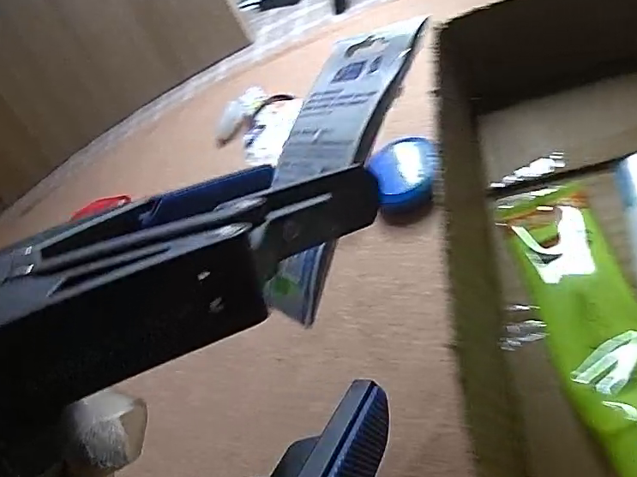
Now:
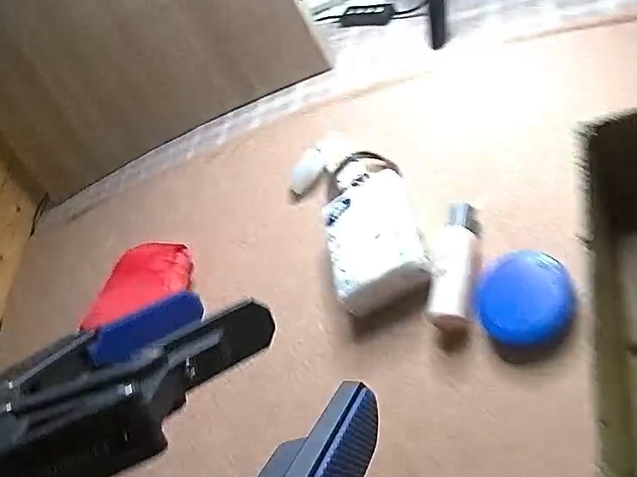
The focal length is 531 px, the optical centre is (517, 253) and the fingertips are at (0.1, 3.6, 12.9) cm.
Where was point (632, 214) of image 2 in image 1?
[491, 100]
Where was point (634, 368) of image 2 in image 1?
[493, 209]
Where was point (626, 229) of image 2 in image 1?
[484, 111]
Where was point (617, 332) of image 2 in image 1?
[477, 184]
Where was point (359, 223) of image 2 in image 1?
[272, 141]
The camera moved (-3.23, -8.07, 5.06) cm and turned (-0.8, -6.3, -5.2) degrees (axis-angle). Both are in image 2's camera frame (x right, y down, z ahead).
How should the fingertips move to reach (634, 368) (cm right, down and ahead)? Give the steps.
In image 1: (493, 209)
Lens distortion: small
Without the rotation = (493, 209) rotated by (0.8, 6.3, 5.2) degrees = (556, 202)
Shift in y = 202 - 368 = -166 px
Pixels from centre = 202 - 253 = -51 px
Depth = (focal length * move down - pixels from centre * move ahead) / shift = (531 * (-8.07) - (-51) * 5.06) / (-166) = (-4285.17 - (-258.06)) / (-166) = -4027.11 / (-166) = 24.3 cm
Right of the camera ≈ 5.6 cm
Down from the camera ≈ 5.5 cm
Offset = (right, down, depth) - fingertips = (5.6, 5.5, 24.3) - (0.1, 3.6, 12.9) = (5.5, 1.9, 11.4) cm
If I closed now, would that point be between the fingertips? no
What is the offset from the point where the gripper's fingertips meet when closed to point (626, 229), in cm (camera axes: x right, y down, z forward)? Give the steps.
In image 1: (484, 111)
Lens distortion: small
Without the rotation = (484, 111) rotated by (0.8, 6.3, 5.2) degrees = (556, 103)
Shift in y = 103 - 229 = -126 px
Pixels from centre = 103 - 253 = -150 px
Depth = (focal length * move down - pixels from centre * move ahead) / shift = (531 * (-8.07) - (-150) * 5.06) / (-126) = (-4285.17 - (-759)) / (-126) = -3526.17 / (-126) = 28.0 cm
Right of the camera = (x - centre x) * depth / focal length = (626 - 517) * 28.0 / 531 = 5.7 cm
Down from the camera = (y - centre y) * depth / focal length = (229 - 253) * 28.0 / 531 = -1.3 cm
Offset = (right, down, depth) - fingertips = (5.7, -1.3, 28.0) - (0.1, 3.6, 12.9) = (5.6, -4.9, 15.1) cm
If I closed now, would that point be between the fingertips? no
